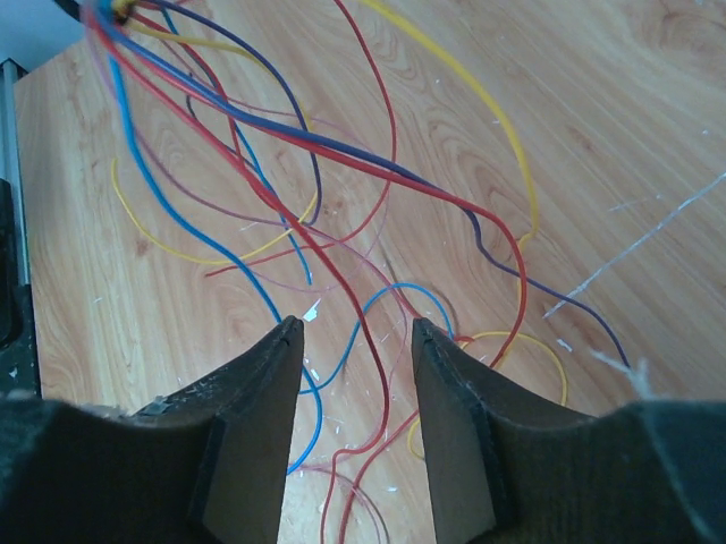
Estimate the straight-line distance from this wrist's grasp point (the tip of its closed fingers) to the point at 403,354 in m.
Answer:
0.135

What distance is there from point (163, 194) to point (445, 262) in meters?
0.259

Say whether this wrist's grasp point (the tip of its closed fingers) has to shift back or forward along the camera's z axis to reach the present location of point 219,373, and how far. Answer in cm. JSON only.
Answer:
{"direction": "back", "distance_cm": 5.4}

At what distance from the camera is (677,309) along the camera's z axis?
9.44 inches

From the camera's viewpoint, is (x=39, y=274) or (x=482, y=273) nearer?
(x=482, y=273)

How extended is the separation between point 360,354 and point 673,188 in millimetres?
217

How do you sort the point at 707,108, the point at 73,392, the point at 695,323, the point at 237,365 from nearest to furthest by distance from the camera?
the point at 237,365
the point at 695,323
the point at 707,108
the point at 73,392

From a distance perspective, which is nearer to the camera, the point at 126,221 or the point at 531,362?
the point at 531,362

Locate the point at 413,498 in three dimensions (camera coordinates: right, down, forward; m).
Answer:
(0.030, 0.127, 0.243)

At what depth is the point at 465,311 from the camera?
0.274 meters

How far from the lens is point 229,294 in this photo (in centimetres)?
33.0

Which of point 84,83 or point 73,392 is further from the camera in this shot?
point 84,83

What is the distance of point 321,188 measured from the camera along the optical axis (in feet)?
1.120

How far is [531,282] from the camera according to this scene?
10.56 inches

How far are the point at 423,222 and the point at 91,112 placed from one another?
397 mm

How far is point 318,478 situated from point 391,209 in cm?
18.3

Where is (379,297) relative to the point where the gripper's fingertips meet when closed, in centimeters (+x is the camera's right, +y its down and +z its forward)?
(1.9, -0.1, 14.5)

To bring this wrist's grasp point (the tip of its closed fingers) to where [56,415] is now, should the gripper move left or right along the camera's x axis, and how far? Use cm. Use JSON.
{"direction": "left", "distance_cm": 1.7}

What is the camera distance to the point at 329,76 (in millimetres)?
385

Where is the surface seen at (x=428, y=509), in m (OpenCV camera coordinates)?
(0.037, 0.131, 0.239)

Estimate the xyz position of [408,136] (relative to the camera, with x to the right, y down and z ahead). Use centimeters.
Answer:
(3.7, -10.1, 33.6)

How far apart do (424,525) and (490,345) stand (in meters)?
0.106

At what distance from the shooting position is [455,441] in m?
0.086

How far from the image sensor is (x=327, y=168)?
348mm

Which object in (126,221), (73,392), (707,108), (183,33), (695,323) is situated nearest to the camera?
(695,323)

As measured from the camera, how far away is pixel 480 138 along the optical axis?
31.7 centimetres

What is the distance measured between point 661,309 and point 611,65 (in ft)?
0.590
